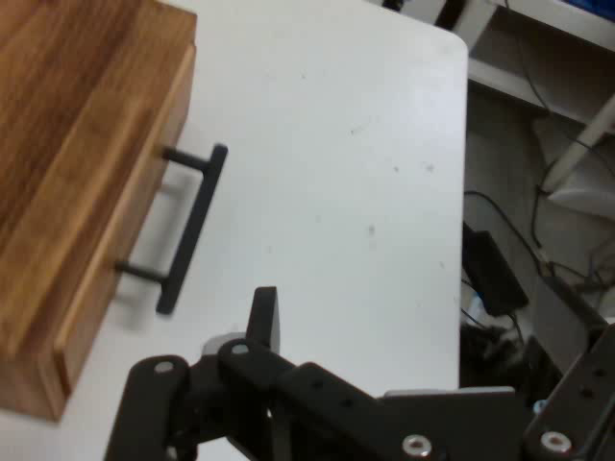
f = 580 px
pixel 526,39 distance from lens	223.3 centimeters
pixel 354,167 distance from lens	66.8 centimeters
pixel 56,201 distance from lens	41.5 centimeters
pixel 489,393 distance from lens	11.7 centimeters
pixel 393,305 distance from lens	58.4 centimeters
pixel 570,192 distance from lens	191.9 centimeters
